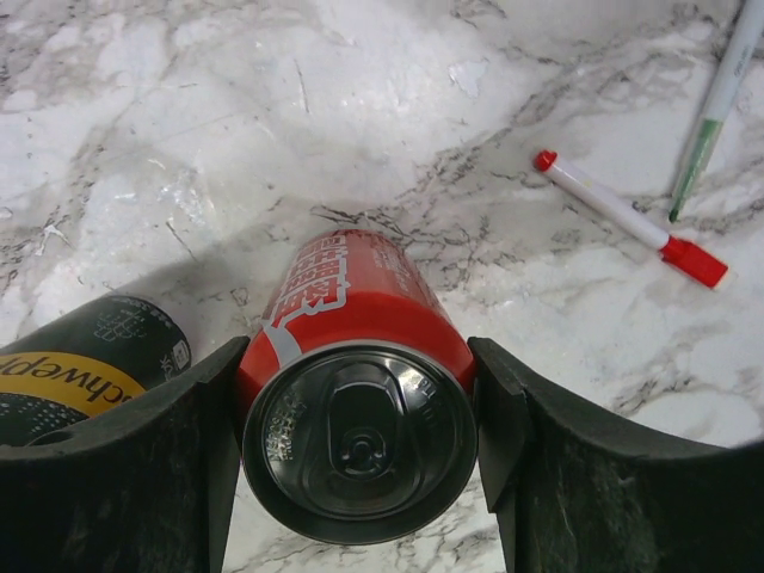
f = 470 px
Q1. how far ahead along the gripper direction is the black can at pixel (115, 346)
Measure in cm. Format: JSON
A1. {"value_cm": 1.0}

Q2. Is the gripper to the left of the red-capped marker at pixel (681, 253) in the image? Format: JSON
A2. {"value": true}

Q3. What's the camera's distance to the green pen at pixel (728, 90)? Measure in cm. Format: JSON
A3. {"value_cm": 19.6}

Q4. What distance lies between the red can at pixel (359, 442) and the tips of the gripper? Measure in cm. Format: JSON
A4. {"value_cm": 5.0}

Q5. How far ahead, along the approach direction, is the red-capped marker at pixel (681, 253) from the gripper fingers? Measure in cm. Format: JSON
A5. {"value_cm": 6.5}

